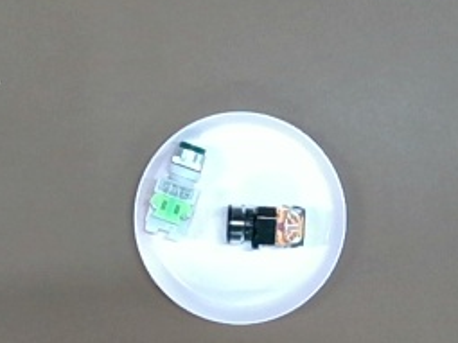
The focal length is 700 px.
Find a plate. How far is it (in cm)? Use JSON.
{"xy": [263, 164], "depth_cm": 61.6}
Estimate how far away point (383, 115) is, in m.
0.61
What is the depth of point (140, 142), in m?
0.62
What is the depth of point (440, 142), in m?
0.61
